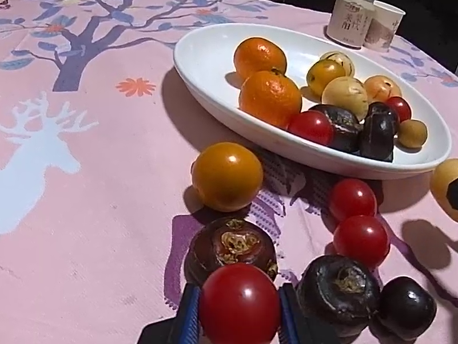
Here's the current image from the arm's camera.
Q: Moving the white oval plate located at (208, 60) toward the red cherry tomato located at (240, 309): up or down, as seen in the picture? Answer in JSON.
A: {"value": "down"}
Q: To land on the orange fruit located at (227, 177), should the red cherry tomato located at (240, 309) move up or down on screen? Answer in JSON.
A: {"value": "up"}
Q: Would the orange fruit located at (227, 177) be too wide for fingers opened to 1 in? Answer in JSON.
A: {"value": true}
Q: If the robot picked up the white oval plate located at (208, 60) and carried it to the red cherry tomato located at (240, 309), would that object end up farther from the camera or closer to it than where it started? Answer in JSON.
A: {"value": "closer"}
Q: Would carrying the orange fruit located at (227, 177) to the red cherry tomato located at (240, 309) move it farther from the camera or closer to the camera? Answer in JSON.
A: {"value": "closer"}
